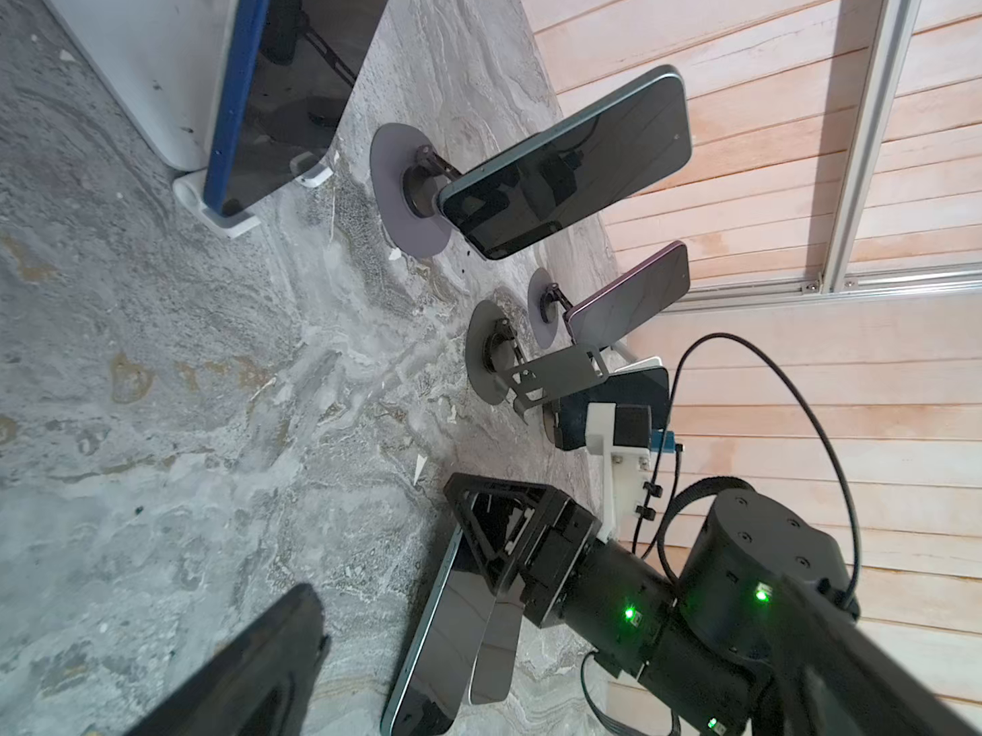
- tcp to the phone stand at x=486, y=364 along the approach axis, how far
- 281 mm
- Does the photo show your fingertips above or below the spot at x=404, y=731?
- above
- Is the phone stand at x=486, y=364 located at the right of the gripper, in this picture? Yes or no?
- no
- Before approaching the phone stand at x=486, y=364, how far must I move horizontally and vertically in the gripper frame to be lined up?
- left by 44 mm and down by 100 mm
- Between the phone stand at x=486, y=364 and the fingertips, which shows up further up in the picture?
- the phone stand at x=486, y=364
